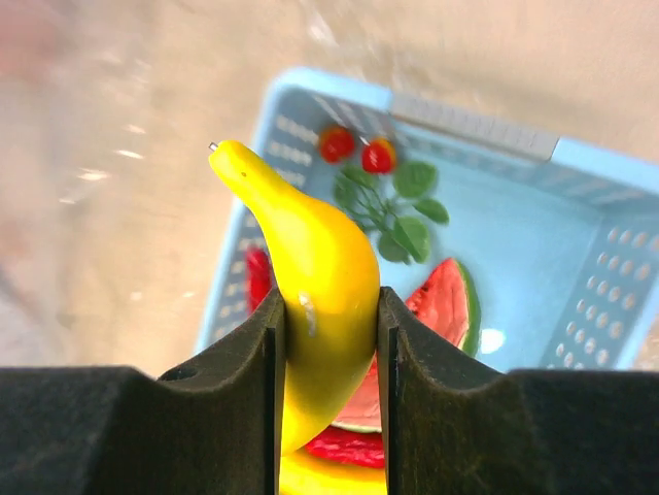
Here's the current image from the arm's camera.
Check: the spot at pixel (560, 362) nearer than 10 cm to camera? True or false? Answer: False.
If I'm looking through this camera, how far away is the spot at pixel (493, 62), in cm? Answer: Around 26.0 cm.
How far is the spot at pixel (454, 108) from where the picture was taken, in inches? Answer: Around 7.6 in.
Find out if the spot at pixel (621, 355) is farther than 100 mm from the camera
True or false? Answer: True.
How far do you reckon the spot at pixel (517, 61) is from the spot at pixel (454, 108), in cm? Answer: Around 10.2 cm.
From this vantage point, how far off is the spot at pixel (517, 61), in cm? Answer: Around 25.6 cm.
